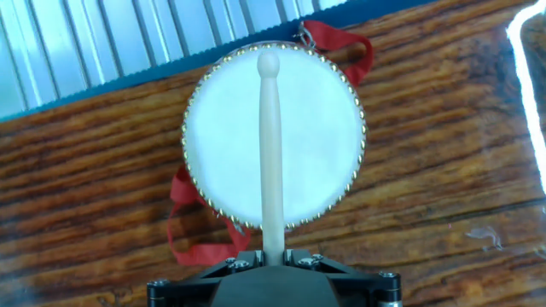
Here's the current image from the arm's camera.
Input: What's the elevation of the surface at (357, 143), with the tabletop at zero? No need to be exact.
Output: 11 centimetres
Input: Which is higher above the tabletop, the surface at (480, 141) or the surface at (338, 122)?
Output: the surface at (338, 122)
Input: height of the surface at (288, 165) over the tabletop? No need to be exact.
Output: 12 centimetres
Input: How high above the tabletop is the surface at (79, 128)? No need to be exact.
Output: 0 centimetres
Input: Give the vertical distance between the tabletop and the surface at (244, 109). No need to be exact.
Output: 12 centimetres
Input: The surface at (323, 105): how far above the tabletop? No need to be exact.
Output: 12 centimetres
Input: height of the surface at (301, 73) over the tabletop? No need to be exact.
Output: 12 centimetres
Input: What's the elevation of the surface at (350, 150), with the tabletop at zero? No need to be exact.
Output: 11 centimetres
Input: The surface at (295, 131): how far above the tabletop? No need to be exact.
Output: 12 centimetres
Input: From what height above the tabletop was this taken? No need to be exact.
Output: 45 centimetres
